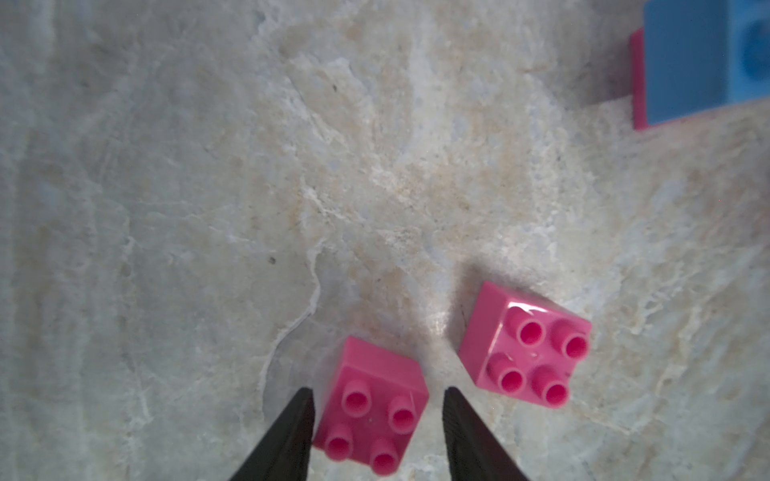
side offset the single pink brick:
3 mm to the left
